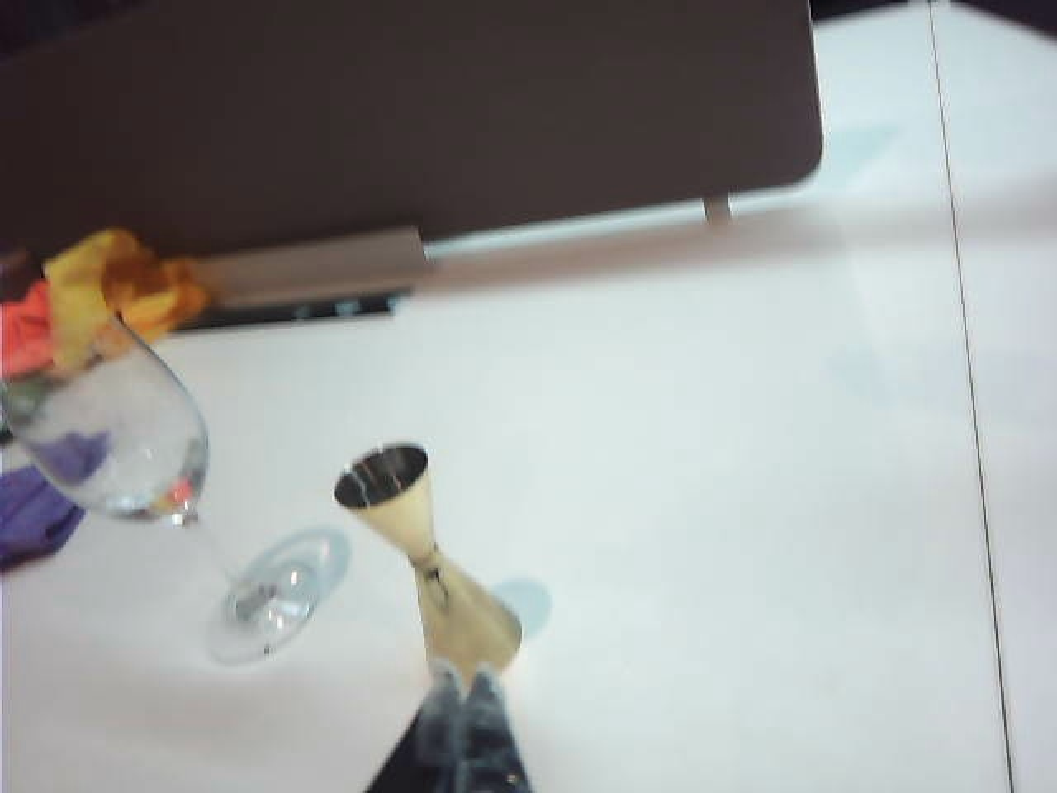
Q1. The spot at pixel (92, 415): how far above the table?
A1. 170 mm

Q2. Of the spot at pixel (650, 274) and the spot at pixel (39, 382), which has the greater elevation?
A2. the spot at pixel (39, 382)

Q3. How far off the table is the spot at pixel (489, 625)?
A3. 21 mm

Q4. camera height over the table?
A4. 302 mm

